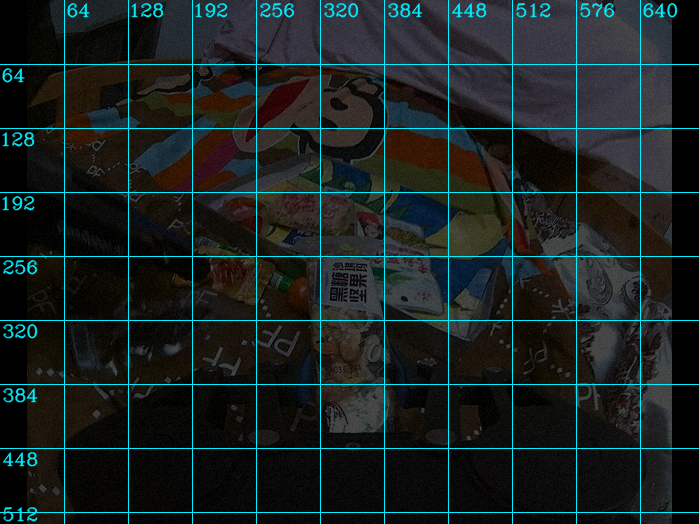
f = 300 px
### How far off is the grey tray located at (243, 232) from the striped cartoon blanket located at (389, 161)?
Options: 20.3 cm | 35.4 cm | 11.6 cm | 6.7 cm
35.4 cm

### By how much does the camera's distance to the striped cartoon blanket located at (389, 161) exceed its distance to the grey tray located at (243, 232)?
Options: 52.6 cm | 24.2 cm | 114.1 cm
24.2 cm

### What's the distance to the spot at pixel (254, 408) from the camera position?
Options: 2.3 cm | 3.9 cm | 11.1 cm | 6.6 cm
6.6 cm

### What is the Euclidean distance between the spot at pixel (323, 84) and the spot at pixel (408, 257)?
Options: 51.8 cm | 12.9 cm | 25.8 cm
51.8 cm

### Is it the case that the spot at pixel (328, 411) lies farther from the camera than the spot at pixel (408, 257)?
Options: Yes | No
No

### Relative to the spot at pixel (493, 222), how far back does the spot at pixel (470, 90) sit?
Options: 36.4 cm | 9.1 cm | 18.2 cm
18.2 cm

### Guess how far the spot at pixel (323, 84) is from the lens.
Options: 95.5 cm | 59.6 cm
59.6 cm

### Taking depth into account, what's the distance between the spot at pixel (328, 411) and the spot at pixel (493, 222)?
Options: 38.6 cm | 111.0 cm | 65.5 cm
38.6 cm

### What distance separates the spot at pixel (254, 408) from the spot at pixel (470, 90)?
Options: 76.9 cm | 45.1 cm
76.9 cm

